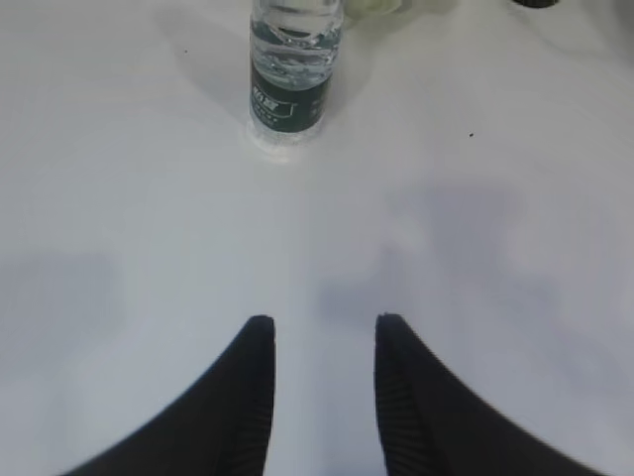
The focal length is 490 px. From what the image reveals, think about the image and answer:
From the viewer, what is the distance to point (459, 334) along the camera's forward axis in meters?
0.366

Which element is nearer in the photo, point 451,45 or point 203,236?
point 203,236

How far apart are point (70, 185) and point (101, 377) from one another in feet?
0.461

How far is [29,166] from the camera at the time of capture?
14.29 inches

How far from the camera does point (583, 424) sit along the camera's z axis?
35.7 centimetres

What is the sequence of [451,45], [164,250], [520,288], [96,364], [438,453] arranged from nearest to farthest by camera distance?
[438,453] < [96,364] < [164,250] < [520,288] < [451,45]

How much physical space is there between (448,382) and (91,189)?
1.116ft

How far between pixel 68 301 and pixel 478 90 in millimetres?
379

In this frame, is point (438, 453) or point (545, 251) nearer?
point (438, 453)

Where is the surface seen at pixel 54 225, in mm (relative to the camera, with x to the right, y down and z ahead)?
(-187, 3, 351)

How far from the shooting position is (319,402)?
33.5cm

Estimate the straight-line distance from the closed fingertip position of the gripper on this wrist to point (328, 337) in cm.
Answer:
23.6

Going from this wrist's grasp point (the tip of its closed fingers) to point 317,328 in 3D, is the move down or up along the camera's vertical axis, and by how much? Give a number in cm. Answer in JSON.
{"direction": "down", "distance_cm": 4.5}

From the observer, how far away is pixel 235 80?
41.3 centimetres

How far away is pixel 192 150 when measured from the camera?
1.266ft

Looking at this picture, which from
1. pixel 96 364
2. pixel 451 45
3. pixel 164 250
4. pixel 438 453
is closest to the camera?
pixel 438 453

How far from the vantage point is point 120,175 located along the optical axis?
0.370 metres

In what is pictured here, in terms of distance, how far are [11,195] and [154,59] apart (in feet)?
0.505

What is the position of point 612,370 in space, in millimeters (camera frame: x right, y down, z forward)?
(225, 113, 374)

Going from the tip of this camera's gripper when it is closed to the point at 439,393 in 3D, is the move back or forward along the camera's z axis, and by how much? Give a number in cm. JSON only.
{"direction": "back", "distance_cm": 3.8}

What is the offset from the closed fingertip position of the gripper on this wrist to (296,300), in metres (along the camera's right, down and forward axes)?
(-0.017, 0.026, 0.236)

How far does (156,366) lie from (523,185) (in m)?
0.325

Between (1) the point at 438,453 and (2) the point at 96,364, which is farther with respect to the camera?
(2) the point at 96,364

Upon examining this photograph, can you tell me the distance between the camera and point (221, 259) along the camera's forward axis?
35.9 centimetres

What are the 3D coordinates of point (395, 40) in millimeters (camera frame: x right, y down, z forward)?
(72, -168, 453)

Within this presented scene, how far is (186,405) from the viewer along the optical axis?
7.9 cm

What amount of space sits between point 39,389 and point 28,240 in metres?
0.102
